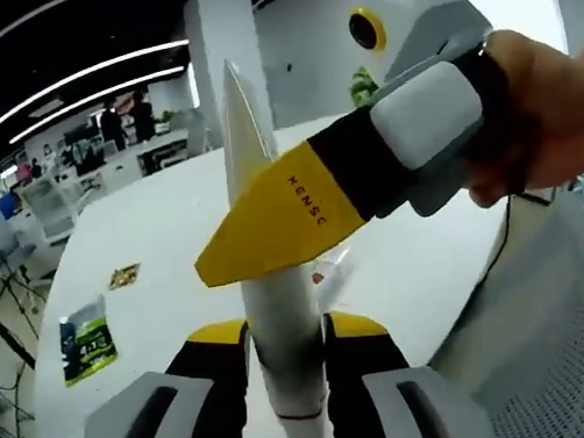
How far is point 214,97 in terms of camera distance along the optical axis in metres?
2.505

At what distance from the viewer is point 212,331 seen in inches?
3.65

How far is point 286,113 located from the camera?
3489 mm

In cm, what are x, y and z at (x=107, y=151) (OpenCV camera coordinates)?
(-289.3, -101.0, 297.2)

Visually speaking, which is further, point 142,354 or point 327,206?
point 142,354

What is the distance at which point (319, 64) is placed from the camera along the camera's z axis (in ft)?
8.738

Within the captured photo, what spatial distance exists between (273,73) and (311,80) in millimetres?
782

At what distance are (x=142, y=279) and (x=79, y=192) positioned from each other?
2.317 m

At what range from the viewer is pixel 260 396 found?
186mm

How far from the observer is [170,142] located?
220.1 cm

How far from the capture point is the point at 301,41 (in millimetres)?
2650

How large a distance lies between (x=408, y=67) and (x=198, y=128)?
7.395ft

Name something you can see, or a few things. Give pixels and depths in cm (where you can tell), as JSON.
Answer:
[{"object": "green packet", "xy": [84, 338]}, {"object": "small gold wrapper", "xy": [125, 274], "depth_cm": 37.5}]

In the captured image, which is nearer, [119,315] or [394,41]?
[394,41]

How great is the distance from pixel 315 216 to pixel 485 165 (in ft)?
0.309

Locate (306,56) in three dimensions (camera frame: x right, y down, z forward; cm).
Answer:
(20.2, -212.5, 272.9)

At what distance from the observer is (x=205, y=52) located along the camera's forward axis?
7.321 feet

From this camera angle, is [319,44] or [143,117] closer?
[319,44]
